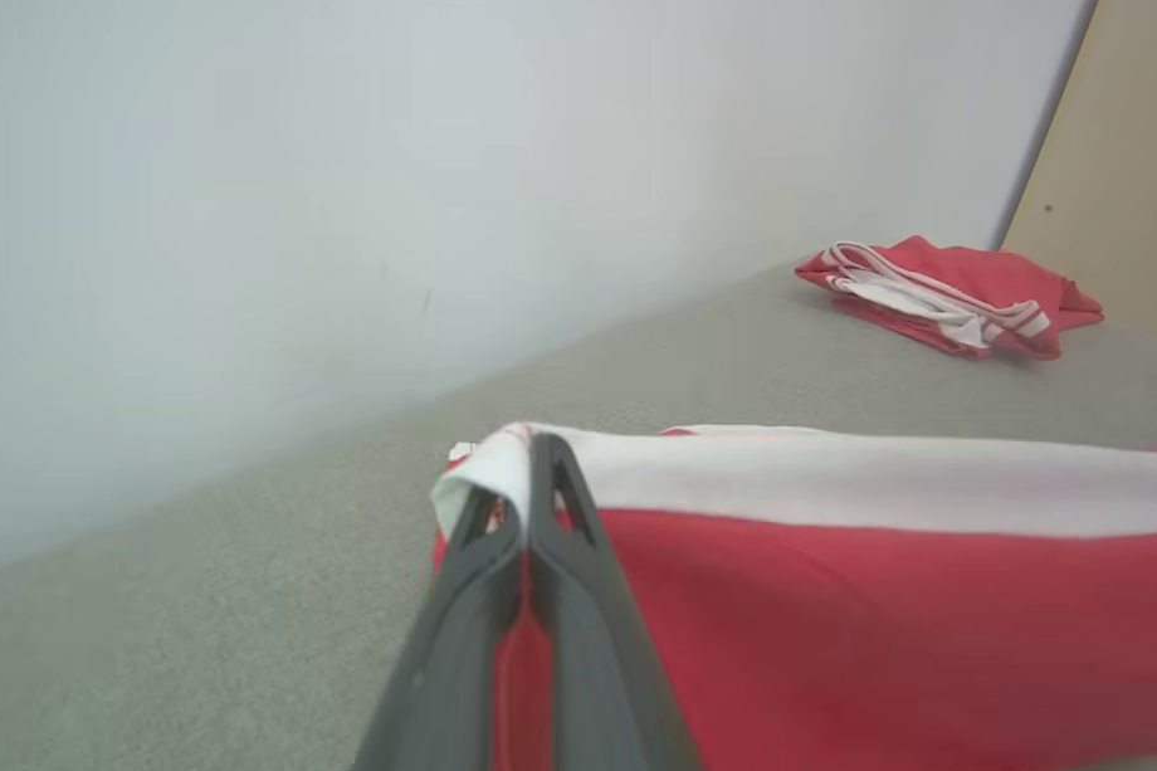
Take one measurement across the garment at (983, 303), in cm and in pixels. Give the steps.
True size ~ 24.8 cm
Endpoints: (796, 271), (1095, 323)
Apparent size = sqrt((1095 - 796)**2 + (323 - 271)**2) = 303 px
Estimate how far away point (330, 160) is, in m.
0.452
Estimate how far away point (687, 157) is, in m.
0.654
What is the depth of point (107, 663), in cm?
24.4
